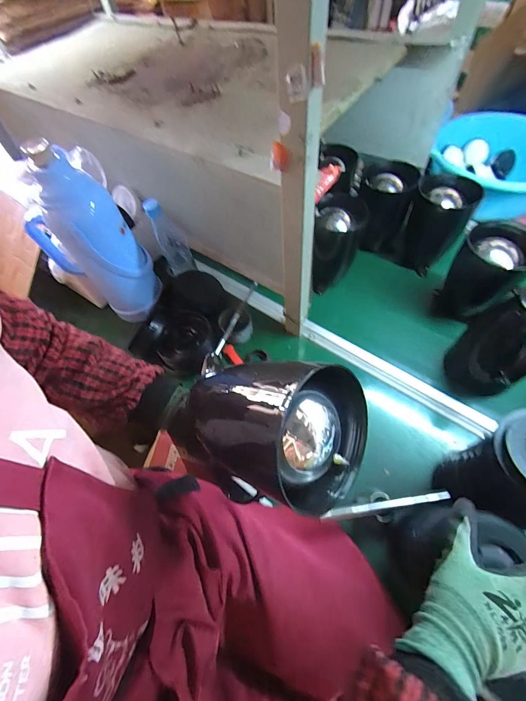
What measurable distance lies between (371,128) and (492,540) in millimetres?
812

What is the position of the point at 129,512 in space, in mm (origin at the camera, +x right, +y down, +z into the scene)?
(-130, 157, 297)

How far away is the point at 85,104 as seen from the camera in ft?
2.04

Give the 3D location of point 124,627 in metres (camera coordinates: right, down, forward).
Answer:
(-0.128, 0.255, 0.283)

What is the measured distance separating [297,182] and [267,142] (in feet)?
0.52

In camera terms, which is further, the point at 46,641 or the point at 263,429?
the point at 263,429

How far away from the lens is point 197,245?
75.6cm

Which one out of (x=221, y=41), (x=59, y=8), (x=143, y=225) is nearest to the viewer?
(x=221, y=41)

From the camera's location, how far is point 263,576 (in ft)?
1.38

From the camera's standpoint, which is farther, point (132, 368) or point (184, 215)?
point (184, 215)

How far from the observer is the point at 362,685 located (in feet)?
0.77

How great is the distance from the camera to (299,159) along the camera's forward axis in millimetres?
361

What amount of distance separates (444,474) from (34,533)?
0.55 meters

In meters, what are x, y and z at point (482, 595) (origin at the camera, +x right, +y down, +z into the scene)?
(0.193, 0.216, 0.269)

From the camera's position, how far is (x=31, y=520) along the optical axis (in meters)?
0.18

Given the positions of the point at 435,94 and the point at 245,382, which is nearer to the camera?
the point at 245,382

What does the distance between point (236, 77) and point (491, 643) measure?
0.85 meters

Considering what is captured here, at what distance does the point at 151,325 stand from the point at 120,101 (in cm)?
44.9

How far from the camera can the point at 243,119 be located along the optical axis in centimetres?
52.6

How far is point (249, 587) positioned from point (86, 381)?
347mm

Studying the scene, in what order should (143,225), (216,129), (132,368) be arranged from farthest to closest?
(143,225) > (216,129) > (132,368)

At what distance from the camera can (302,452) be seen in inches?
11.63

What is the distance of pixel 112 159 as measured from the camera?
64.7 centimetres
